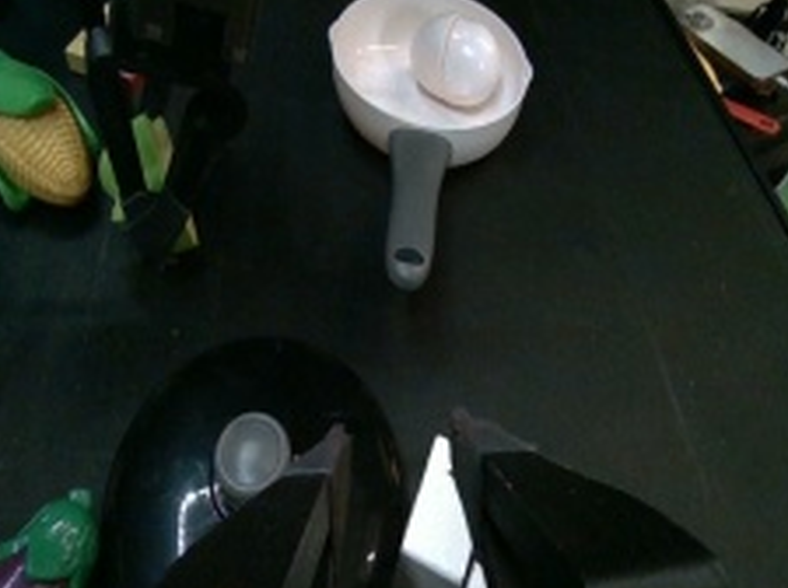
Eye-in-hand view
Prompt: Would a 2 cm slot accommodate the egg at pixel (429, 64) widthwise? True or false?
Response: false

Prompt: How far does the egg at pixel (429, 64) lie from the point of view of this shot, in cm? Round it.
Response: ~32 cm

